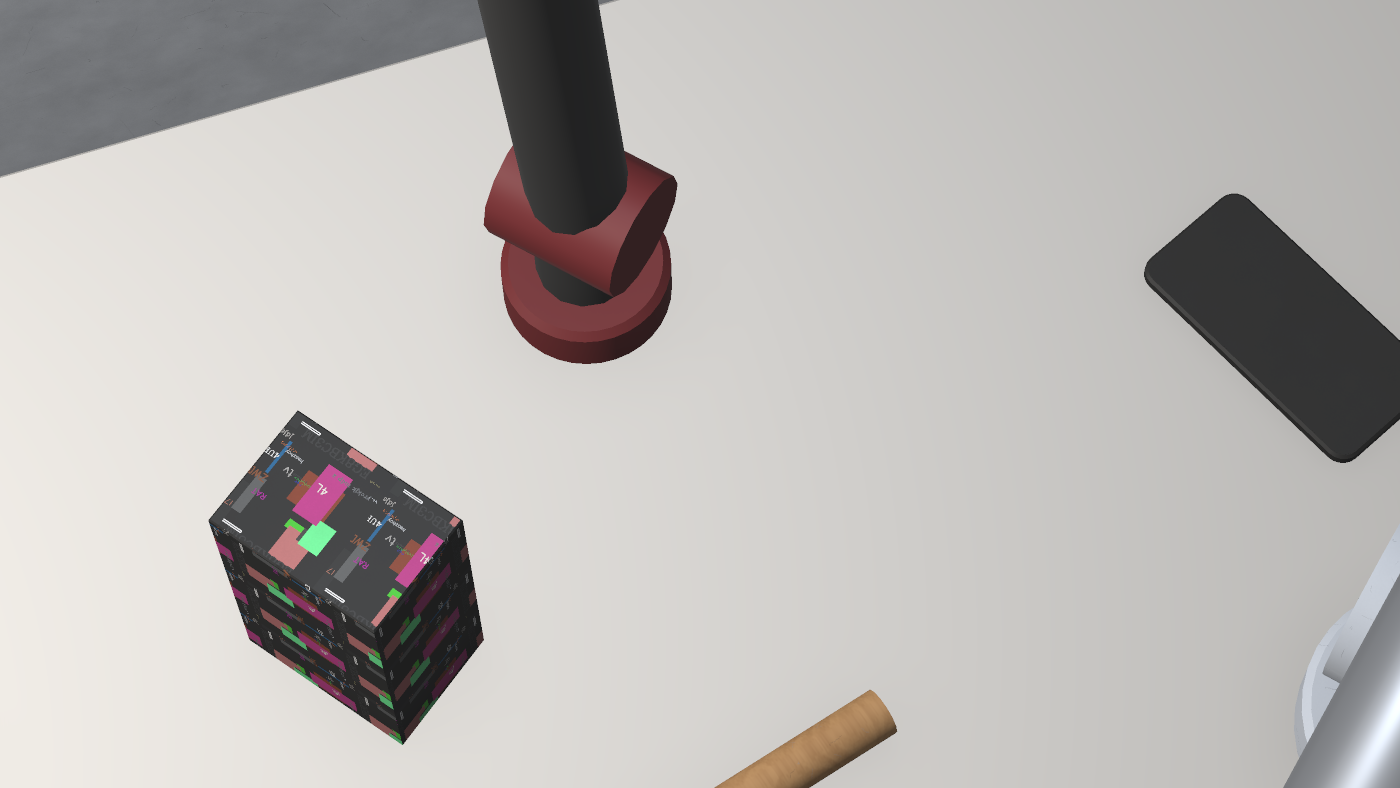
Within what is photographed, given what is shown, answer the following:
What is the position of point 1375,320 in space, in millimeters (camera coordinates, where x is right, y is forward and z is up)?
(345, 1927, 37)

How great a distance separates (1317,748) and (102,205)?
2.569 ft

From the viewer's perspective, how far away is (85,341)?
193.7cm

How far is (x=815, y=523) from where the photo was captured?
1894 mm

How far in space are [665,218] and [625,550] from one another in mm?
167

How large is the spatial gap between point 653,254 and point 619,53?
0.461 ft

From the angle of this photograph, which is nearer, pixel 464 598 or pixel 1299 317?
pixel 464 598

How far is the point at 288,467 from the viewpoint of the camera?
1.732 m

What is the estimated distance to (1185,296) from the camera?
193.3 centimetres

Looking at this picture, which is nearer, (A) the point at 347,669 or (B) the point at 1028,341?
(A) the point at 347,669

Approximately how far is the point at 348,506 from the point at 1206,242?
493 mm

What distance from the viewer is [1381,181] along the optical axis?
77.48 inches

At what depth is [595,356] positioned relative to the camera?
1.918 metres

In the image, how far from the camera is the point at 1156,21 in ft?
6.584

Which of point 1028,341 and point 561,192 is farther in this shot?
point 1028,341

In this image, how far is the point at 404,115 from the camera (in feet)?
6.521

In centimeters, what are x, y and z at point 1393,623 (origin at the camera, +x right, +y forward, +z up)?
(26.9, 146.6, -8.9)
